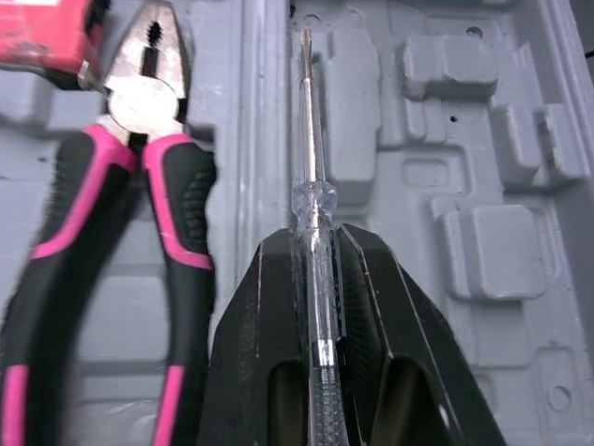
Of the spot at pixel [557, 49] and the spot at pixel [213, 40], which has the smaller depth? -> spot at pixel [213, 40]
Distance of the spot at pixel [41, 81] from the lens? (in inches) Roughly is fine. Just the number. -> 5
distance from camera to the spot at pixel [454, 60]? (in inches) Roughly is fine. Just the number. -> 5
